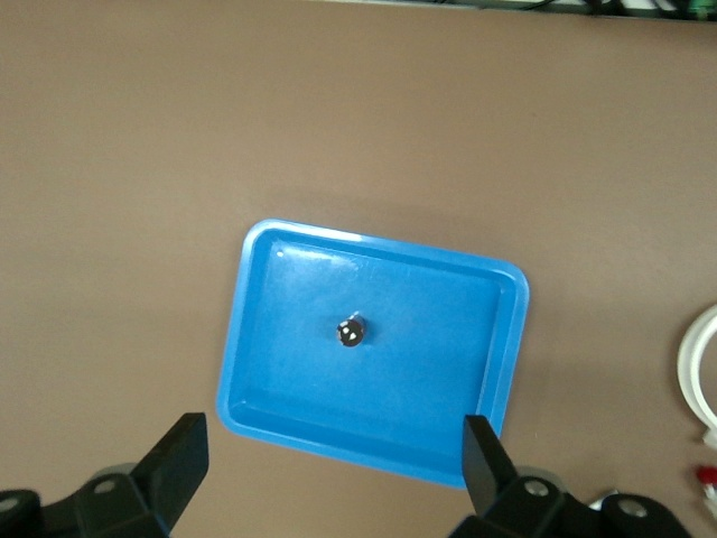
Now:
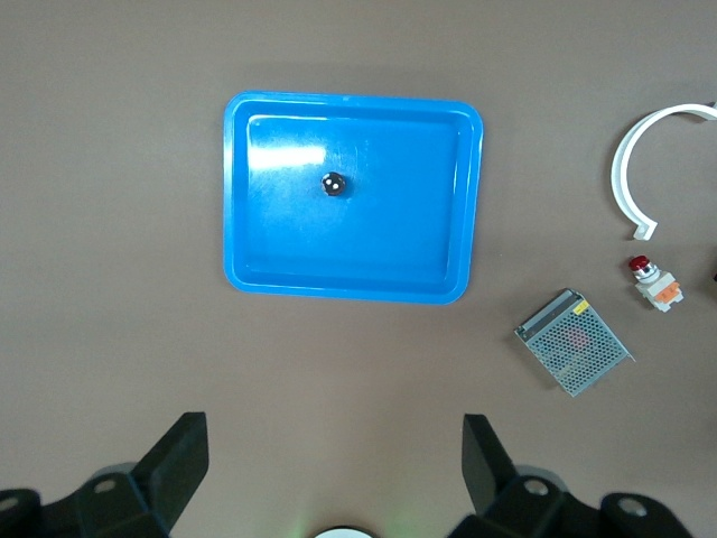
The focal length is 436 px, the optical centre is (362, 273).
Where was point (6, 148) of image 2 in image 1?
[20, 239]
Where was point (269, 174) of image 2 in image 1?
[283, 305]
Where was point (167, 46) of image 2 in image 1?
[200, 160]
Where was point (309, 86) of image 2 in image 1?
[341, 219]
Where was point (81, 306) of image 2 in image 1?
[56, 415]
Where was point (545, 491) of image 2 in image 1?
on the gripper
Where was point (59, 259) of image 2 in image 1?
[46, 360]
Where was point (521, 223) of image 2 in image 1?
[564, 402]
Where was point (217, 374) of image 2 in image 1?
[188, 520]
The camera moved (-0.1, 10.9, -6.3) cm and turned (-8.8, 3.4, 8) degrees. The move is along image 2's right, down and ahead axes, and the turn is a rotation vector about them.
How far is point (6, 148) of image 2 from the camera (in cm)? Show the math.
Same point in image 1: (20, 239)
Lens distortion: small
Without the rotation = (20, 239) rotated by (8.8, -3.4, -8) degrees = (-36, 221)
Disparity in y = 221 - 148 = 73 px
Pixels from centre = 221 - 273 = -52 px
Depth = (focal length * move down - pixels from centre * move ahead) / disparity = (436 * 10.9 - (-52) * (-6.3)) / 73 = (4752.4 - 327.6) / 73 = 4424.8 / 73 = 60.6 cm
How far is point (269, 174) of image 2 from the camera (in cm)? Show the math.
Same point in image 1: (283, 305)
Lens distortion: small
Without the rotation = (283, 305) rotated by (8.8, -3.4, -8) degrees = (257, 251)
Disparity in y = 251 - 174 = 77 px
Pixels from centre = 251 - 273 = -22 px
Depth = (focal length * move down - pixels from centre * move ahead) / disparity = (436 * 10.9 - (-22) * (-6.3)) / 77 = (4752.4 - 138.6) / 77 = 4613.8 / 77 = 59.9 cm
